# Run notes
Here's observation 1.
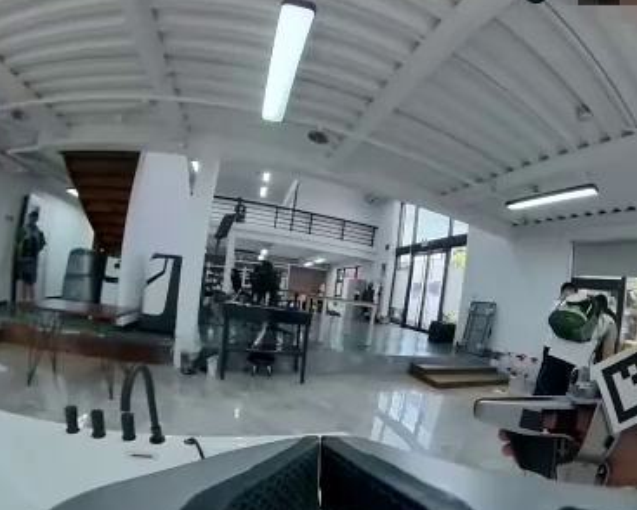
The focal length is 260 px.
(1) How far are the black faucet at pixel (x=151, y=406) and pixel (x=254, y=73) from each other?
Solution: I get 8.4 feet.
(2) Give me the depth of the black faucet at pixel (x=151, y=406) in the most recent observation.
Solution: The depth is 2.1 feet.
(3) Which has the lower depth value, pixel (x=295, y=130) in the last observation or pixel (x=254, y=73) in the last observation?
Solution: Pixel (x=254, y=73) in the last observation sits closer.
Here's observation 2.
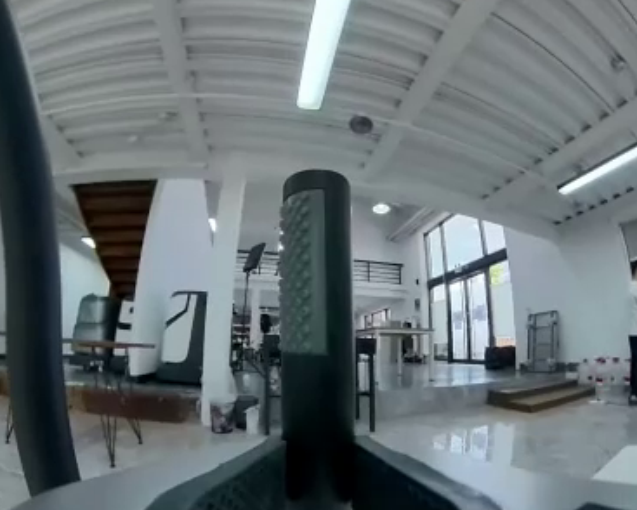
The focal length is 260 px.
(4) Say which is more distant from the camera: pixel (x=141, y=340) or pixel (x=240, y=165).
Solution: Looks like pixel (x=240, y=165).
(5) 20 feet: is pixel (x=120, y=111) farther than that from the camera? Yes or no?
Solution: No.
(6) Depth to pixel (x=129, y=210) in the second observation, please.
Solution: The depth is 11.1 feet.
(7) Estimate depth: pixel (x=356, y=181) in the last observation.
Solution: It's about 10.5 feet away.
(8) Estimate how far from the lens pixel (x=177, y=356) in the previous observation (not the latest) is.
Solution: It's about 8.8 feet away.
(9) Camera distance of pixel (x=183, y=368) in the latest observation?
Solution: Close to 8.0 feet.
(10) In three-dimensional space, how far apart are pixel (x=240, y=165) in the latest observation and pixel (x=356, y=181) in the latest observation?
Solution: About 4.5 feet.
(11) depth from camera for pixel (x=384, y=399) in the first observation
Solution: The depth is 8.7 feet.
